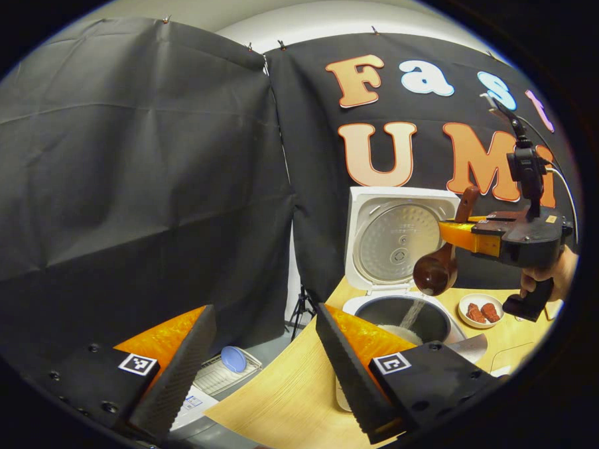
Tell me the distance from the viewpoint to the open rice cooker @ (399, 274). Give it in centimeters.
42.1
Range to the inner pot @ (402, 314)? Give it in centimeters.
41.7
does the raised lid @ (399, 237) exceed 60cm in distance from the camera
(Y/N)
N
